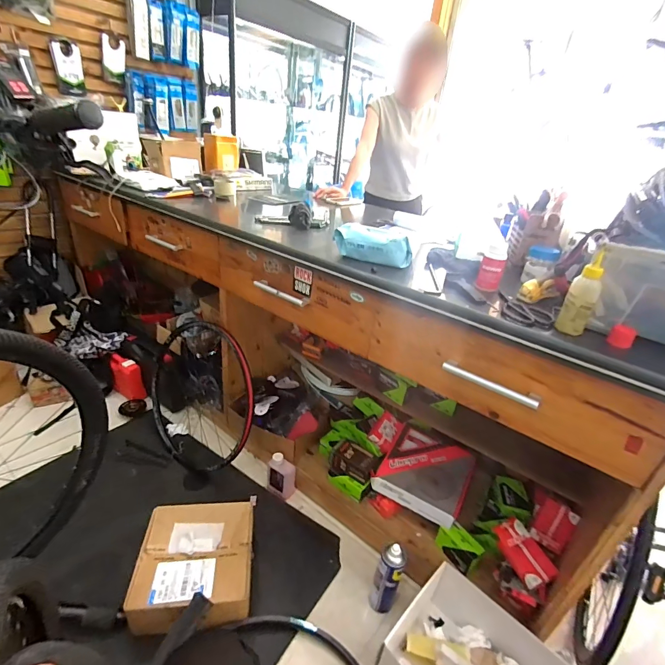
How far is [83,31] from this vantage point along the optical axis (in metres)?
1.735

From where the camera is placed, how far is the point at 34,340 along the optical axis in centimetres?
80.2

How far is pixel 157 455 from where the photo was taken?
56.96 inches

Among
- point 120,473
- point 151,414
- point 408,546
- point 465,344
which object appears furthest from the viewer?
point 151,414

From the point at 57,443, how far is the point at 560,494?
174.8 centimetres

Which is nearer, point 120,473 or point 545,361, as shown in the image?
point 545,361

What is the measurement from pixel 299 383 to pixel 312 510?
0.480m

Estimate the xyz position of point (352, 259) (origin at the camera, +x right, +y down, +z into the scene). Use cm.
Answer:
(4.7, -17.4, 88.9)

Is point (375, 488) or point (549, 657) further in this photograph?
point (375, 488)

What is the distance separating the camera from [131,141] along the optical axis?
1799mm

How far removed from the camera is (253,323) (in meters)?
1.432

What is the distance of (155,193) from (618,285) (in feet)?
4.544

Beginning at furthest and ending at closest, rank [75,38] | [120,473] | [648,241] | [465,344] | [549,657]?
[75,38] → [120,473] → [549,657] → [465,344] → [648,241]

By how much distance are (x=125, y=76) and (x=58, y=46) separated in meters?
0.297

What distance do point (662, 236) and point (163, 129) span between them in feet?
7.375

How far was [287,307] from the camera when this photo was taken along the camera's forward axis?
3.356ft

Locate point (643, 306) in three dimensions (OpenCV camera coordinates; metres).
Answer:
(0.530, -0.045, 0.640)

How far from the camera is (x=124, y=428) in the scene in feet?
4.801

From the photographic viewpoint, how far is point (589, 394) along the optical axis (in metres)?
0.634

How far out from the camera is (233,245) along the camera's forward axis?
3.694 ft

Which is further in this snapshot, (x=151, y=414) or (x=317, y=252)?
(x=151, y=414)

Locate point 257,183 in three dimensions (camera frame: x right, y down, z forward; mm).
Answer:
(-339, -671, 1691)

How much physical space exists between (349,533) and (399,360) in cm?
69.6
